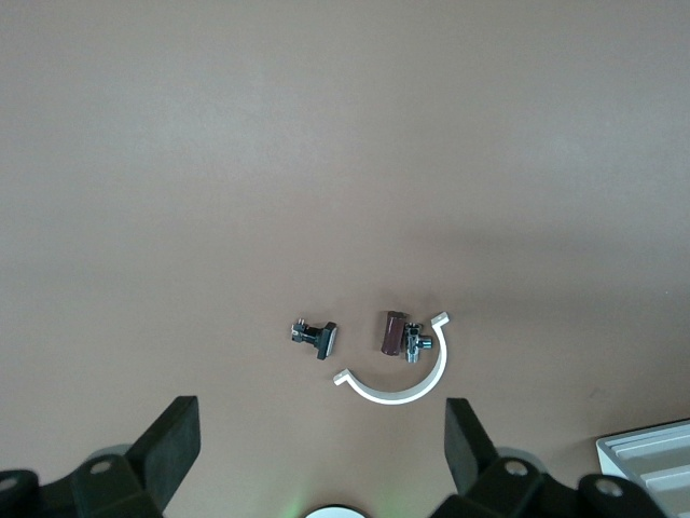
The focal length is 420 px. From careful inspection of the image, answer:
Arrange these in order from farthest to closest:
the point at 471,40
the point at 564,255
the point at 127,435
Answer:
the point at 127,435, the point at 564,255, the point at 471,40

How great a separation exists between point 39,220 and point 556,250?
768 mm

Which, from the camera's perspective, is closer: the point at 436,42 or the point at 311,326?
the point at 436,42

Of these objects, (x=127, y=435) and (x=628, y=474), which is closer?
(x=628, y=474)

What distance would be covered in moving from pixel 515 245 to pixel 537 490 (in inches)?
21.61

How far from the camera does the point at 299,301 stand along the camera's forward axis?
2.080 ft

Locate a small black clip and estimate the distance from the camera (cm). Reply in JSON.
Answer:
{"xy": [316, 335], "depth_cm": 62.8}

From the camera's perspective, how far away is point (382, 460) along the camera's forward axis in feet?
2.248

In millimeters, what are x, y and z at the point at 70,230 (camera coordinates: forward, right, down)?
(623, -418, -50)

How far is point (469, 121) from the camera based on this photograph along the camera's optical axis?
571 mm

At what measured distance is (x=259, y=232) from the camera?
2.015 feet

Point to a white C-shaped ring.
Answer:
[401,398]

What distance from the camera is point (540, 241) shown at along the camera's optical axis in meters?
0.601

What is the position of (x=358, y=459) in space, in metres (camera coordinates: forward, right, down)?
(0.686, 0.017, 0.322)

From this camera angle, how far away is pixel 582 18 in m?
0.540

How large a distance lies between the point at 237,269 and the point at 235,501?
0.409 meters

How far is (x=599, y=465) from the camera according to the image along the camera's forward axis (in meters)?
0.674

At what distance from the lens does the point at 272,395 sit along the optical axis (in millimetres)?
668

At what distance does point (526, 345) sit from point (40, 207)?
2.496 ft
